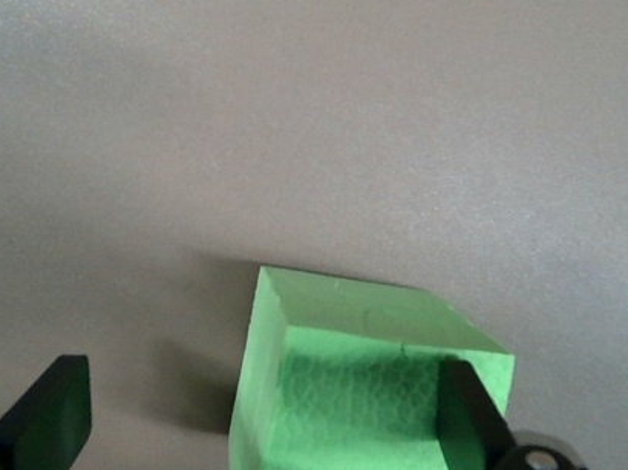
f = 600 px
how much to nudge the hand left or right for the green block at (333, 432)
1.8 centimeters to the right
